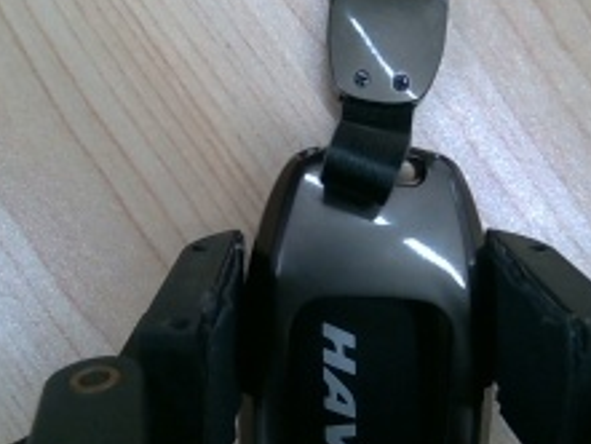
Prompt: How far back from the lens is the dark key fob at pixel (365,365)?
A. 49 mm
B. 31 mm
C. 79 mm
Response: C. 79 mm

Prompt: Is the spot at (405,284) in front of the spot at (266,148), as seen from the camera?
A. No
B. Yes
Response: B. Yes

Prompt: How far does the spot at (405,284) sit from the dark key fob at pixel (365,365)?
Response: 12 mm

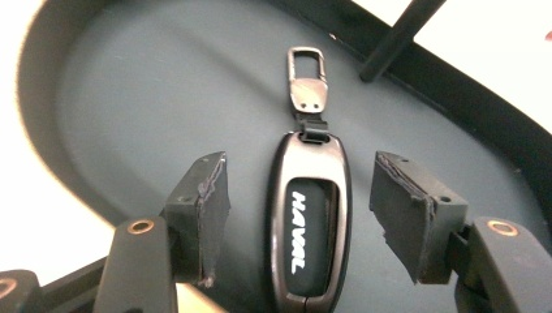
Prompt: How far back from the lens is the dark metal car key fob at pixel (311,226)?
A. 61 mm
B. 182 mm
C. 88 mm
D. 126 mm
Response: D. 126 mm

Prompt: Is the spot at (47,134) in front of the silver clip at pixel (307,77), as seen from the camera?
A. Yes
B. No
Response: A. Yes

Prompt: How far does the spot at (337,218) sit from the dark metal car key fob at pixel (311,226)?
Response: 12 mm

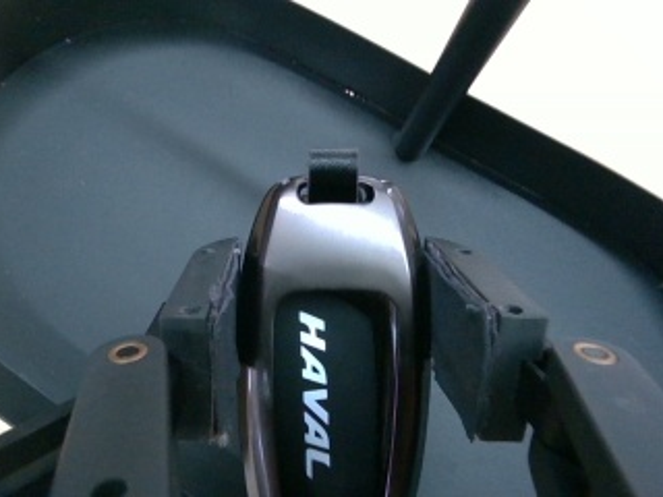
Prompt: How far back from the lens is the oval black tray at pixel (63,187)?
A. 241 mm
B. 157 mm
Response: B. 157 mm

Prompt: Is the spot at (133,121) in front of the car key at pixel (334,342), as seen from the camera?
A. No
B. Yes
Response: A. No

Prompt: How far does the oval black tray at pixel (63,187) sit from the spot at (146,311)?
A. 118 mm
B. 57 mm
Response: B. 57 mm

